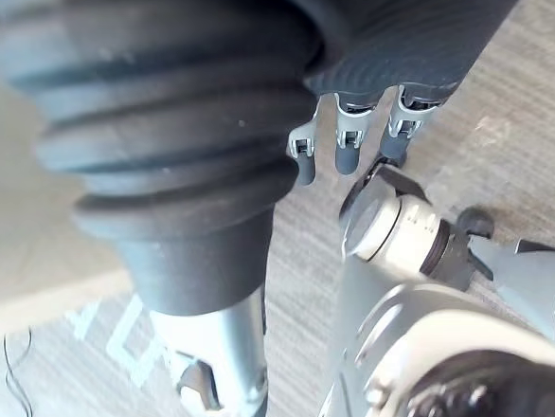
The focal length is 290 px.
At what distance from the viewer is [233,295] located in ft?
0.213

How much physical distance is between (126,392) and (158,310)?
3.565 ft

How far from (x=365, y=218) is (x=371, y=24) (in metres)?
0.233

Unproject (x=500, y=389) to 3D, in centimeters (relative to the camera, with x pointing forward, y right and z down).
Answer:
(10.8, 8.5, 6.9)

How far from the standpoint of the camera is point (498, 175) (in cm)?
61.4

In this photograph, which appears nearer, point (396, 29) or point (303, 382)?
point (396, 29)

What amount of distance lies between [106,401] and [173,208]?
118.2 centimetres

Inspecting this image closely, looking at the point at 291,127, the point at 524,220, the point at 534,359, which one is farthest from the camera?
the point at 524,220

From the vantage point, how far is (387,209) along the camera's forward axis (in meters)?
0.258

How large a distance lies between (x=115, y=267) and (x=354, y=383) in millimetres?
474

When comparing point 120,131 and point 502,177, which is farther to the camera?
point 502,177

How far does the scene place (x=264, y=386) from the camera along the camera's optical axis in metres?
0.083

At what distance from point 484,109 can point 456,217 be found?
0.740 feet

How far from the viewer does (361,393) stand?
0.382 ft

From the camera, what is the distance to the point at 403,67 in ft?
0.334

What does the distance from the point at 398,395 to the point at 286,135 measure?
116 millimetres

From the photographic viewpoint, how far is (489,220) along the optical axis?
0.604 m

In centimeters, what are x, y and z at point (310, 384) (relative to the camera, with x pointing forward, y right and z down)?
(75.6, 8.8, 47.3)

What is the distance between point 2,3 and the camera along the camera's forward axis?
0.127 ft

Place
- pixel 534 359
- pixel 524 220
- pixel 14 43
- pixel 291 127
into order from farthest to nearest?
pixel 524 220 > pixel 534 359 > pixel 291 127 > pixel 14 43

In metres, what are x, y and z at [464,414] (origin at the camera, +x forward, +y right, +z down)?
(0.110, 0.073, 0.081)

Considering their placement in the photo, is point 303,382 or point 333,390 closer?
point 333,390

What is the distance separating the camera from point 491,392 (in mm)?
109
